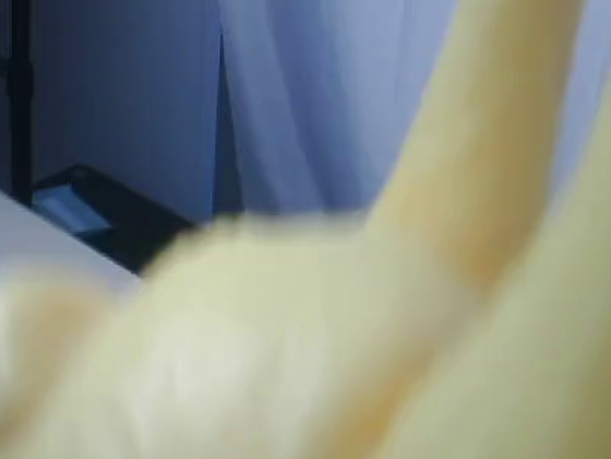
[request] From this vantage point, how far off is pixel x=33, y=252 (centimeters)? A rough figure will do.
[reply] 64 centimeters
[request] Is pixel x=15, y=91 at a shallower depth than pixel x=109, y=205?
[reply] yep
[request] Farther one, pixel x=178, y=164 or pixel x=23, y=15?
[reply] pixel x=178, y=164
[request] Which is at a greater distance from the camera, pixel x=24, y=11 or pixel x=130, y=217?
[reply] pixel x=130, y=217
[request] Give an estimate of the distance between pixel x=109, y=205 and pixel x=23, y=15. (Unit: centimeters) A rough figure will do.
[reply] 30 centimeters
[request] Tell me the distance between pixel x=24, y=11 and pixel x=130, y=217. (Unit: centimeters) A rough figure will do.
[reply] 31 centimeters
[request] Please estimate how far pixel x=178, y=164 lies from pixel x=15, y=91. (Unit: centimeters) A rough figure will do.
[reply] 26 centimeters
